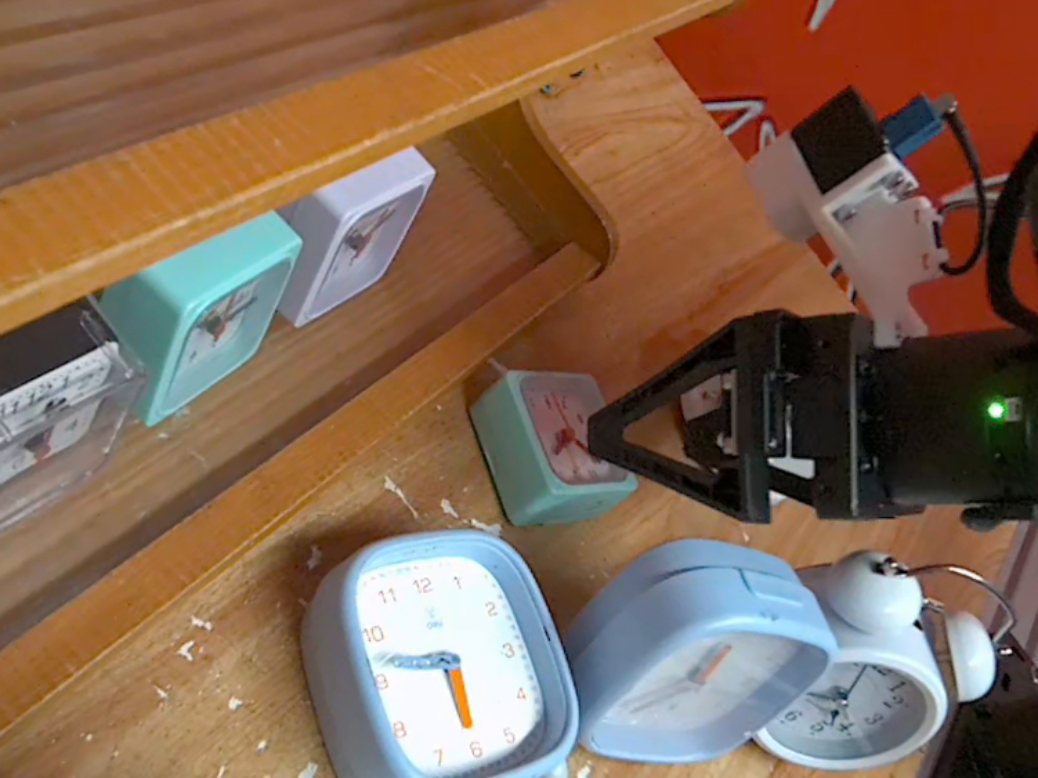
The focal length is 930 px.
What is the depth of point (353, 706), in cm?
30.5
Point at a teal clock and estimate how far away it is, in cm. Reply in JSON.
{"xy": [530, 418], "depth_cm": 41.5}
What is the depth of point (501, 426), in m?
0.421
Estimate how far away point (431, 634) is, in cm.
33.9
